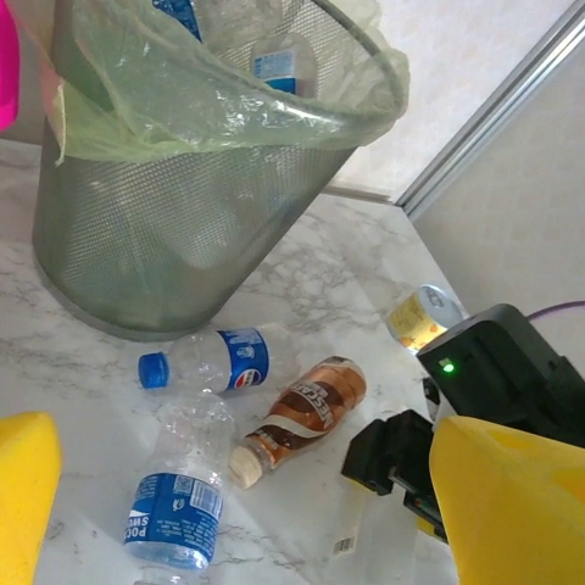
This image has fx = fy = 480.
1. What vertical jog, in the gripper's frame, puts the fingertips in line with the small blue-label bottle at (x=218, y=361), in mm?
down: 191
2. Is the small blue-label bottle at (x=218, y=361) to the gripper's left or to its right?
left
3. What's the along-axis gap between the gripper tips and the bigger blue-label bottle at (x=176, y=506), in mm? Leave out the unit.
137
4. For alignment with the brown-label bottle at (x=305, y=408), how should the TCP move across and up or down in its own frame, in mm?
right: 53, down: 234
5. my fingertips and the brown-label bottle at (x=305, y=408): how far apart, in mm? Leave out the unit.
350
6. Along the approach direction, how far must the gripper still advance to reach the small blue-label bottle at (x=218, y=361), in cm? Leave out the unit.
27.0
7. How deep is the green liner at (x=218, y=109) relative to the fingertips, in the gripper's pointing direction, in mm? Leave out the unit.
191
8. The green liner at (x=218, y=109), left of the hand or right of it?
left
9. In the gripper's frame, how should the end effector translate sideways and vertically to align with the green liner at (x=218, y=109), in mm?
left: 16, up: 33
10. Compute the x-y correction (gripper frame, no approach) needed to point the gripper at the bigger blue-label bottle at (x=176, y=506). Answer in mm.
left: 47, down: 211
